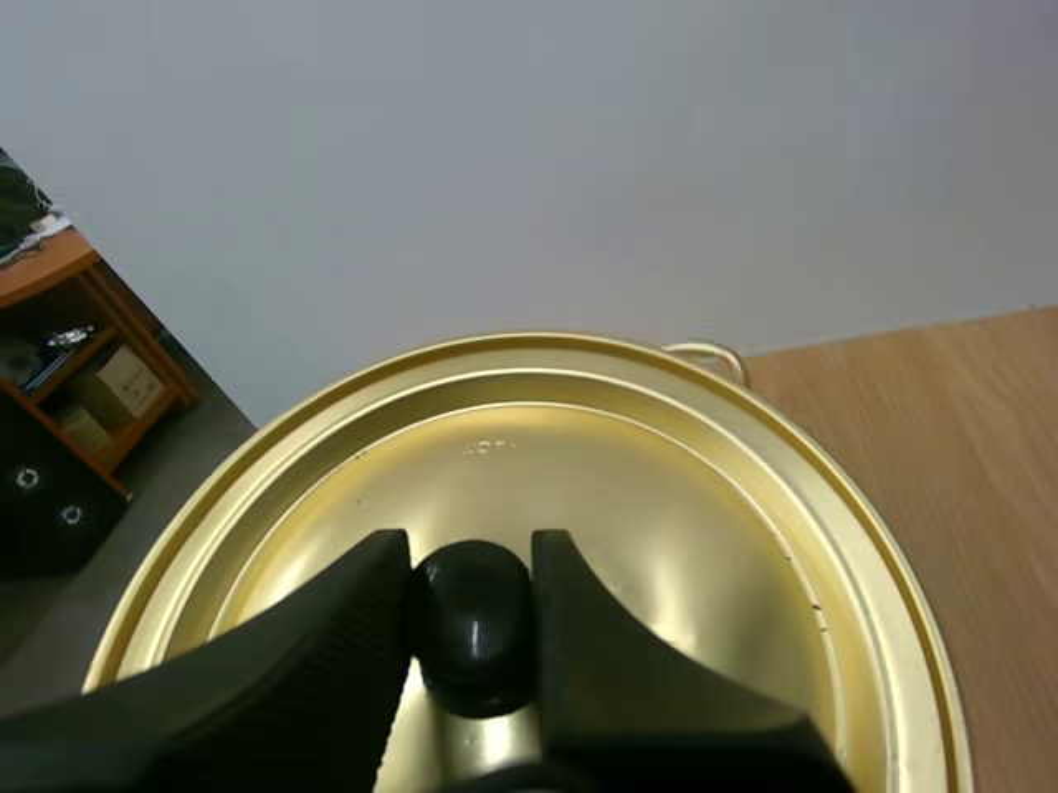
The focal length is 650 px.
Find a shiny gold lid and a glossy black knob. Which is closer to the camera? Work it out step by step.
Shiny gold lid: at (660, 496), depth ≈ 15.8 cm
Glossy black knob: at (475, 620), depth ≈ 10.6 cm
Comparison: 10.6 < 15.8
Closer: glossy black knob
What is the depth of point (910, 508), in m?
0.32
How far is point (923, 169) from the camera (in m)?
0.35
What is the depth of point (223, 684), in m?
0.07
